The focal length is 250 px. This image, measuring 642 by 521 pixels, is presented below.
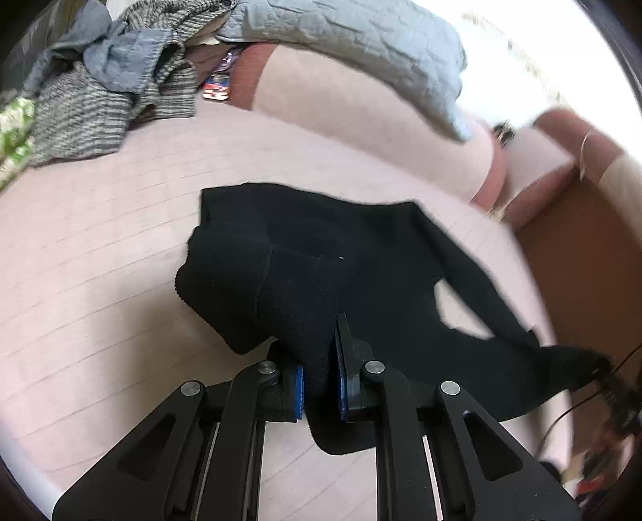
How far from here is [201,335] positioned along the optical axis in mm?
169

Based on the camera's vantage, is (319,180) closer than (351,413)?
No

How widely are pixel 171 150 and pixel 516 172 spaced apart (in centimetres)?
88.3

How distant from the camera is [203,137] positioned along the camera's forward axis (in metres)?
0.340

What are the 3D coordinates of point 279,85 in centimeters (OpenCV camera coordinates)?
(-8.5, -40.1, 45.6)

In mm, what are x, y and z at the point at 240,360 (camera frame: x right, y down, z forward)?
(-56, 73, 168)

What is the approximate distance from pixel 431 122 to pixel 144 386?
67.0cm

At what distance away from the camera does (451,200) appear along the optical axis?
512 millimetres

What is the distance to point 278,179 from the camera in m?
0.325

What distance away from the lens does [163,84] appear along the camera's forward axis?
12.94 inches

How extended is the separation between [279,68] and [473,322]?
24.41 inches

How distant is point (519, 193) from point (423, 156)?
34.8 cm

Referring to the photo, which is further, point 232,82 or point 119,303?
point 232,82

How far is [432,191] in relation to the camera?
1.651ft

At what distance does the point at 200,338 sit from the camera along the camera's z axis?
0.167 metres

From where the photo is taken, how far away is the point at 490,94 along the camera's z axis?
0.555m

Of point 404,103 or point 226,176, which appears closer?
point 226,176

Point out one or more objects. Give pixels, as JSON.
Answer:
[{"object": "pale pink quilted seat", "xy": [100, 249]}]
